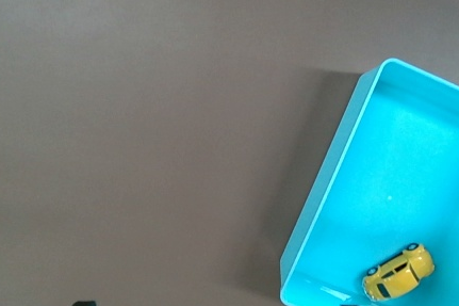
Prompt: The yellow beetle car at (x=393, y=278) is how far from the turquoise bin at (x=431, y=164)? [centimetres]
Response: 17.0

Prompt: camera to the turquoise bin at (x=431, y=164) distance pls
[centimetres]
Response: 58.5

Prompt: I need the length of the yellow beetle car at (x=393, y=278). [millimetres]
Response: 107

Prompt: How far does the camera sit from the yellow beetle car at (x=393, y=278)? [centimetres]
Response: 56.9

